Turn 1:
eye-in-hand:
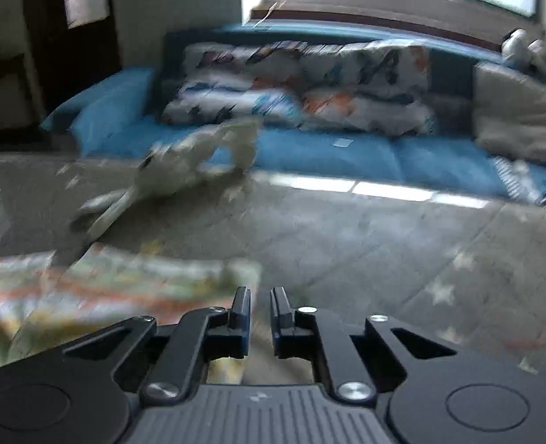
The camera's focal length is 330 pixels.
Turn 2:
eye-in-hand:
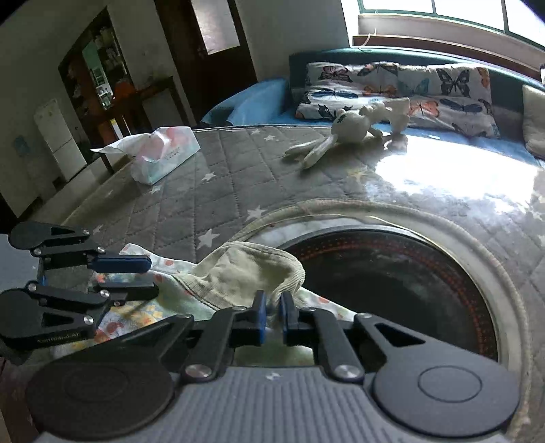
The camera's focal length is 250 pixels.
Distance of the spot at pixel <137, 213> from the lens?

about 0.34 meters

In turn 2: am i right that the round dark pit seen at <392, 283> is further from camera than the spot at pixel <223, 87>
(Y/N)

N

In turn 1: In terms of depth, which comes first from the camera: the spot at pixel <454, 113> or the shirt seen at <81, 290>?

the shirt seen at <81, 290>

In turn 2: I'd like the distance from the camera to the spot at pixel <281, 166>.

about 0.33 meters

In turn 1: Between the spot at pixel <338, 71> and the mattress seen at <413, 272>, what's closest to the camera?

the mattress seen at <413, 272>

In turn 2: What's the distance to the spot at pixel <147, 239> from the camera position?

about 0.29 meters

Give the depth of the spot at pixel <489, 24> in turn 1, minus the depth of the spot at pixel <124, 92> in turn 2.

-0.24 meters

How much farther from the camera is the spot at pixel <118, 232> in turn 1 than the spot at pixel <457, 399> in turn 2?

0.25 meters

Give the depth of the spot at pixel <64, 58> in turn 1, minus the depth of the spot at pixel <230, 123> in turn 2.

0.74 meters

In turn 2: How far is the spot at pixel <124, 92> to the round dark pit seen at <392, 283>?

about 2.56 meters

